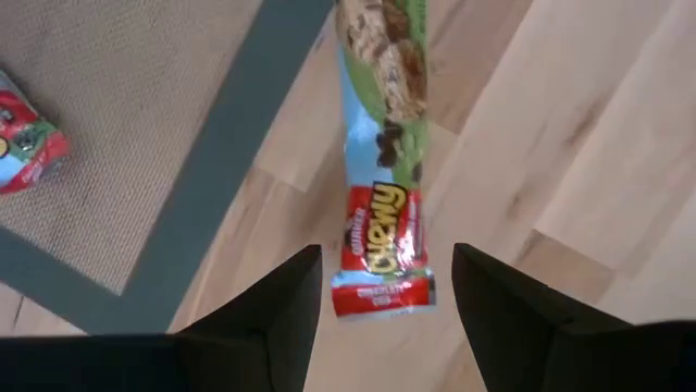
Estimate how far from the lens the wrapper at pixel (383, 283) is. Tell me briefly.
0.130 metres.
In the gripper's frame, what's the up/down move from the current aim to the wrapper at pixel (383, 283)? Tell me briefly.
Roughly 0.020 metres down.
